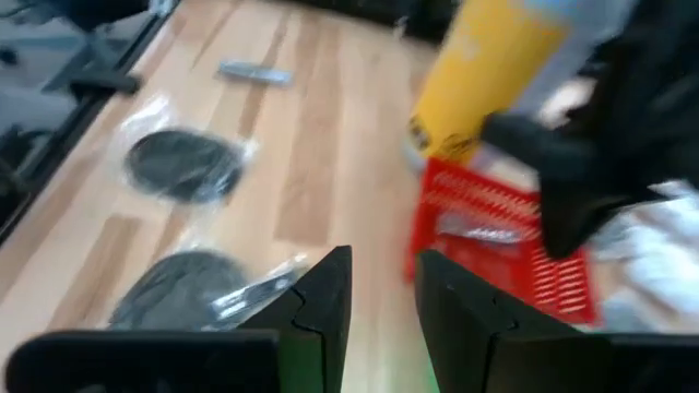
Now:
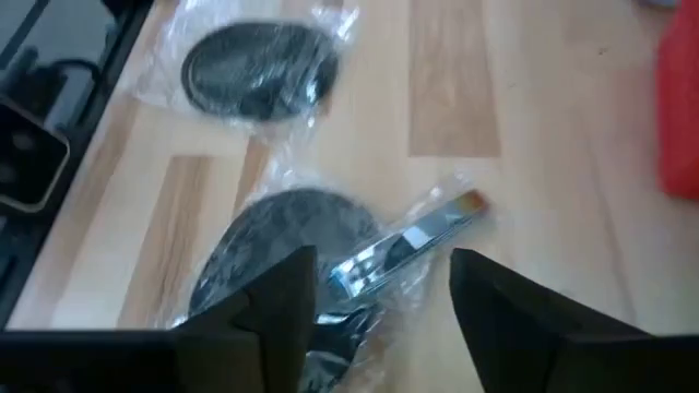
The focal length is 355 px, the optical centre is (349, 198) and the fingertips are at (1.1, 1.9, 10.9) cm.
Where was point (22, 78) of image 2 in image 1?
[5, 143]
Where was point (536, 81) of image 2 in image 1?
[356, 206]
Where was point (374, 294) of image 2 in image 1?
[236, 317]
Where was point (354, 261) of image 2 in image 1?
[227, 298]
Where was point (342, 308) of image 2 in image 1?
[216, 323]
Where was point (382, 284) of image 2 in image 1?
[242, 312]
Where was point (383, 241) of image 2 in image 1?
[248, 288]
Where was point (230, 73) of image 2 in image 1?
[167, 166]
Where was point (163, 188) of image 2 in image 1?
[100, 237]
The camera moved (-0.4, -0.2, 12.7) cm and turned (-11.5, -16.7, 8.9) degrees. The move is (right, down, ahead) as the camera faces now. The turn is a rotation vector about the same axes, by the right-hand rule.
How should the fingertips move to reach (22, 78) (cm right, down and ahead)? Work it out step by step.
Match in image 1: (5, 143)
Lens distortion: small
Corrected for the turn = (5, 143) rotated by (11.5, 16.7, -8.9) degrees = (149, 124)
Parallax in x = 149 - 22 = 127 px
Pixels from centre = 149 - 349 = -200 px
Depth = (focal length * move right - pixels from centre * move ahead) / parallax = (355 * (-0.4) - (-200) * 12.7) / 127 = (-142 - (-2540)) / 127 = 2398 / 127 = 18.9 cm
Right of the camera ≈ -17.6 cm
Down from the camera ≈ -6.5 cm
Offset = (right, down, depth) - fingertips = (-17.6, -6.5, 18.9) - (1.1, 1.9, 10.9) = (-18.7, -8.4, 8.0) cm
Would the fingertips close on that exact spot? no
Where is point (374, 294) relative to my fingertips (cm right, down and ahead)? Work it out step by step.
Match in image 1: (236, 317)
Lens distortion: small
Corrected for the turn = (236, 317) rotated by (11.5, 16.7, -8.9) degrees = (358, 245)
Parallax in y = 245 - 294 = -49 px
Pixels from centre = 245 - 198 = 47 px
Depth = (focal length * move down - pixels from centre * move ahead) / parallax = (355 * (-0.2) - 47 * 12.7) / (-49) = (-71 - 596.9) / (-49) = -667.9 / (-49) = 13.6 cm
Right of the camera = (x - centre x) * depth / focal length = (374 - 349) * 13.6 / 355 = 1.0 cm
Down from the camera = (y - centre y) * depth / focal length = (294 - 198) * 13.6 / 355 = 3.7 cm
Offset = (right, down, depth) - fingertips = (1.0, 3.7, 13.6) - (1.1, 1.9, 10.9) = (-0.1, 1.8, 2.7) cm
Would the fingertips close on that exact spot? no
